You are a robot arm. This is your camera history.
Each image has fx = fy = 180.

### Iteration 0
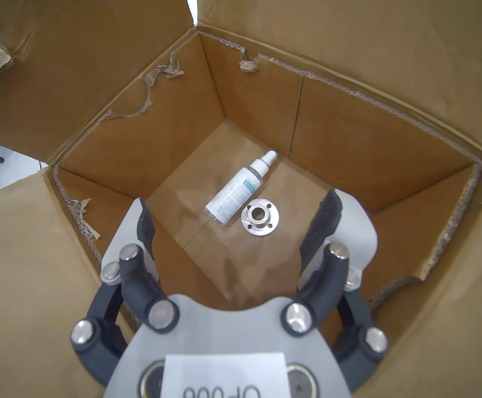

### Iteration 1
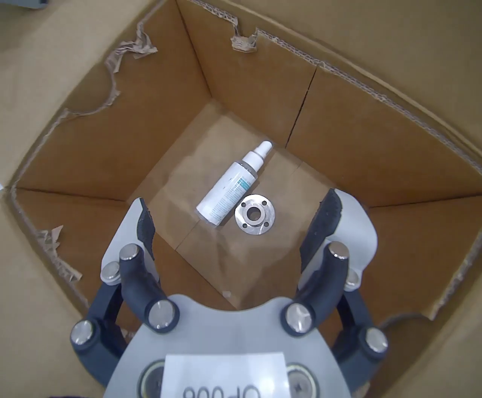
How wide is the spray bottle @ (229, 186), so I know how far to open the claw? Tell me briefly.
Maybe 3.9 cm.
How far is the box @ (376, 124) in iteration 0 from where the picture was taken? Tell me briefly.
13.9 cm or so.
